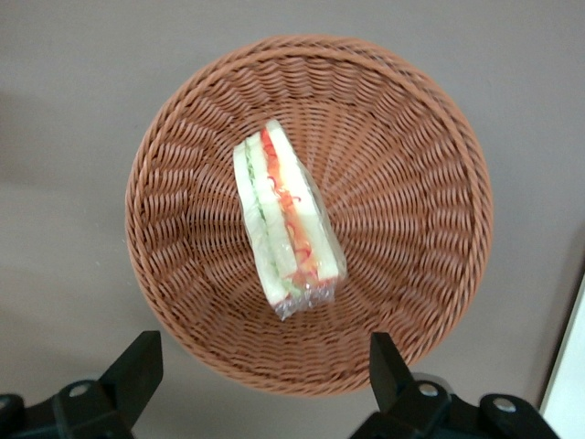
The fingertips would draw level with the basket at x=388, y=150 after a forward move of 163 millimeters.
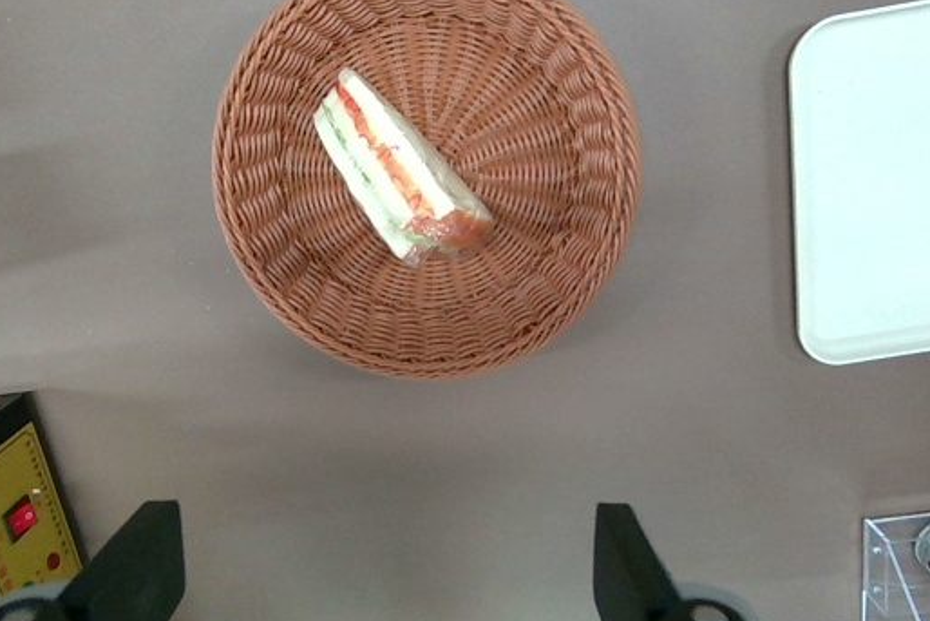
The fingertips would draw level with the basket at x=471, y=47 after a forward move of 360 millimeters.
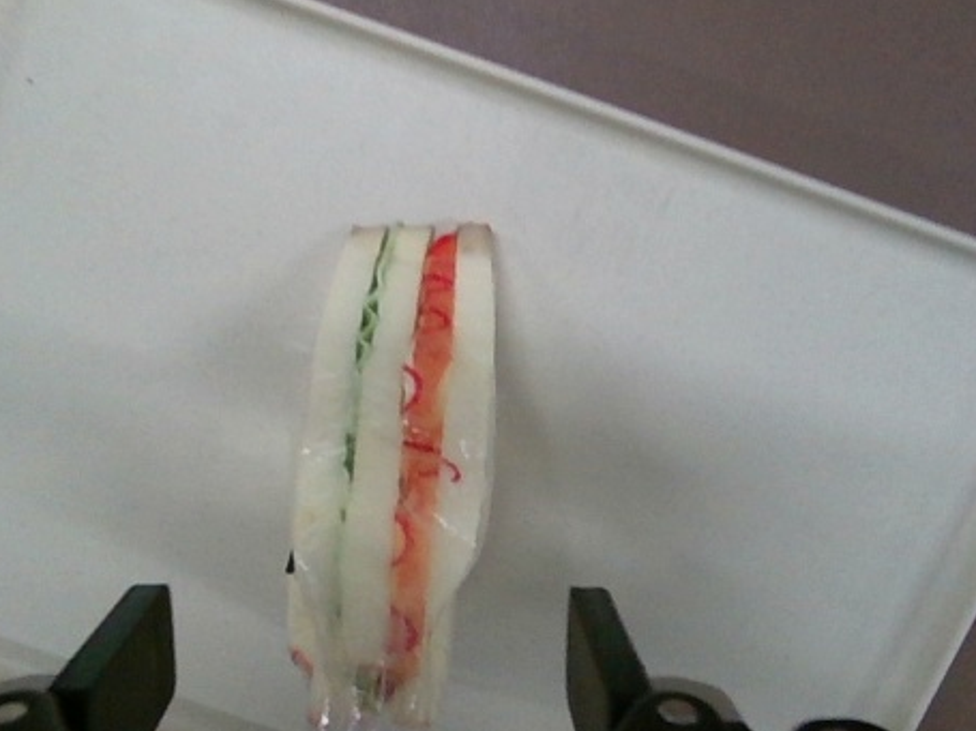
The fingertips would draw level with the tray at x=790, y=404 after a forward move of 112 millimeters.
